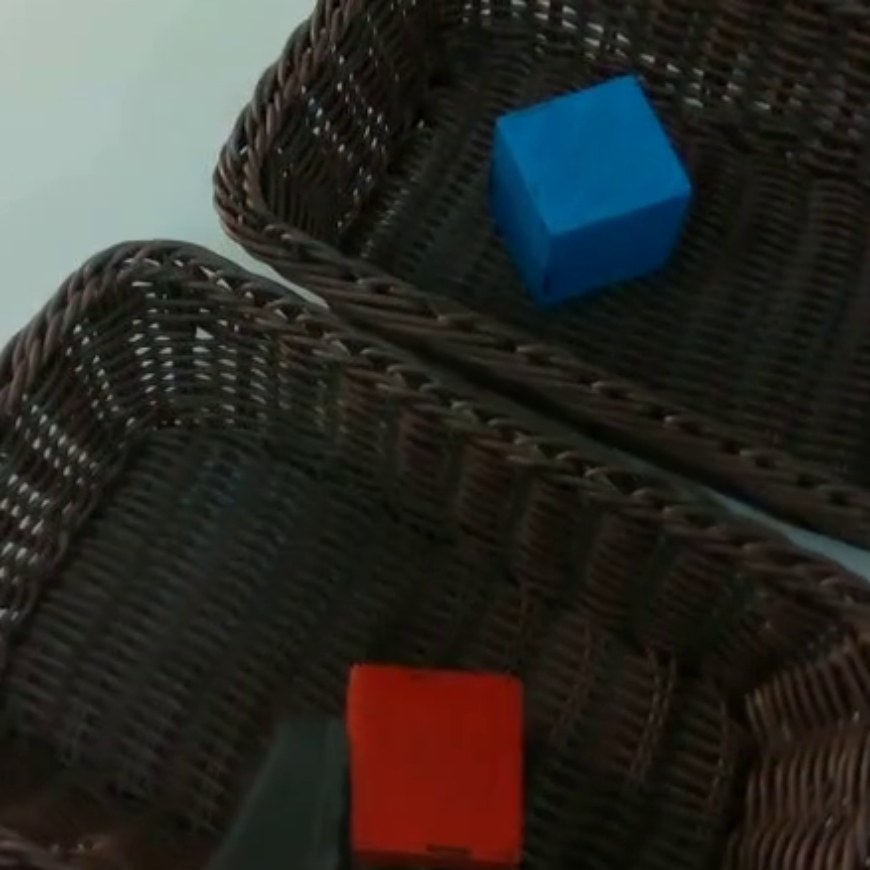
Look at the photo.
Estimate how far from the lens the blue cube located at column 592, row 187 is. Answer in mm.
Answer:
about 392 mm
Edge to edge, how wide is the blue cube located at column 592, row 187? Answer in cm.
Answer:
about 6.8 cm
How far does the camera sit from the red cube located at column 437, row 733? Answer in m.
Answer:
about 0.333 m
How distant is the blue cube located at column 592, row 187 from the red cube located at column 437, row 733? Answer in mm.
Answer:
about 183 mm
